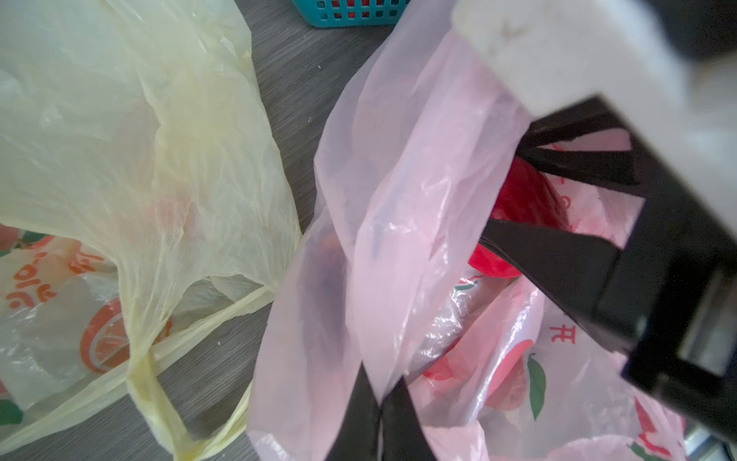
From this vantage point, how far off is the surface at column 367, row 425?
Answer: 6.2 cm
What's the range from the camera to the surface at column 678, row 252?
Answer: 6.0 cm
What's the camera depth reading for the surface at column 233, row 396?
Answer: 19.2 cm
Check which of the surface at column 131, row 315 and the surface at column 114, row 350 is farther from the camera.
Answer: The surface at column 114, row 350
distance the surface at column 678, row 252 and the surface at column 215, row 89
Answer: 21.2 cm
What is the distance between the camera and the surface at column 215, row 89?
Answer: 15.8 cm
